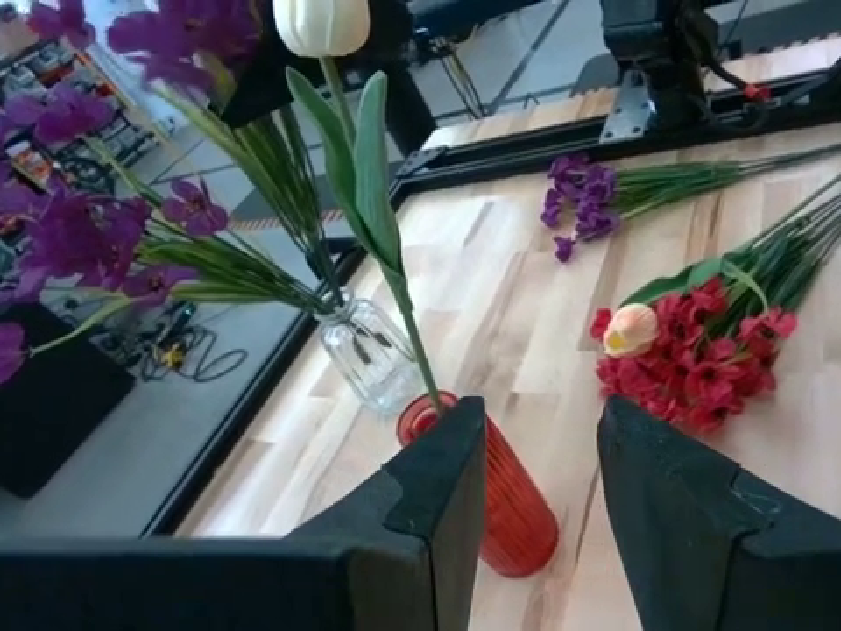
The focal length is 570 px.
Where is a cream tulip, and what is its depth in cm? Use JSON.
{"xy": [340, 32], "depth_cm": 18.7}
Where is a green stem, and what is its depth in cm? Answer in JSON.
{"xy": [330, 67], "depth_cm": 19.7}
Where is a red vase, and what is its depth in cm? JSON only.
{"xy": [519, 528], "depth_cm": 31.5}
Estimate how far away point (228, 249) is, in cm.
35.0
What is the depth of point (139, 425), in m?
2.30
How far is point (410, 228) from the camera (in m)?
0.71
